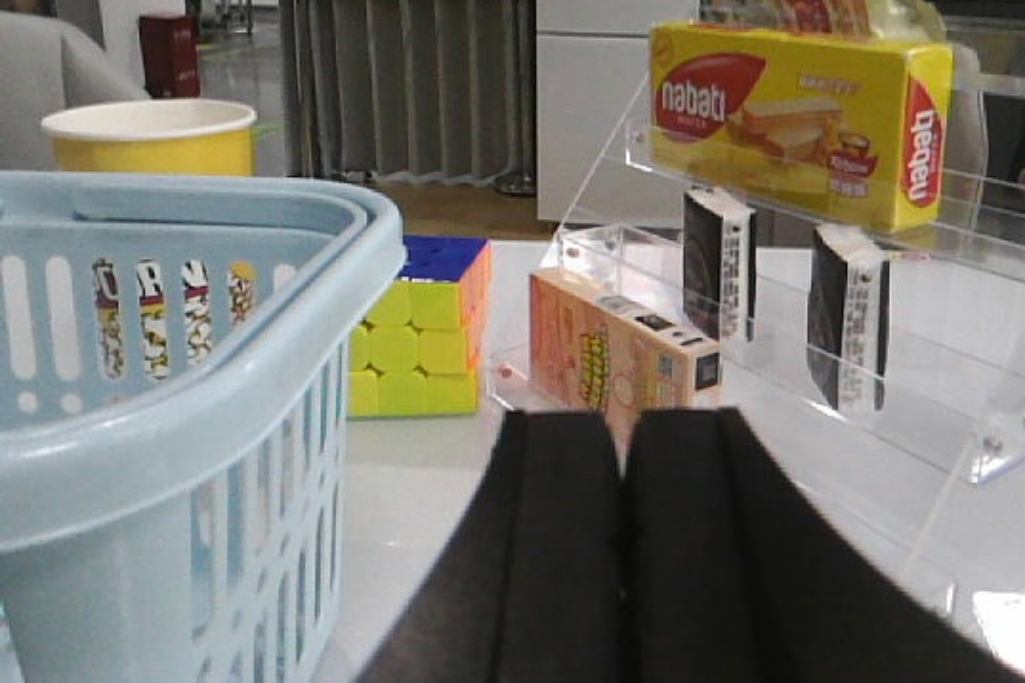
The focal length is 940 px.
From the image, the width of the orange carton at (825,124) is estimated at 9.2 cm.
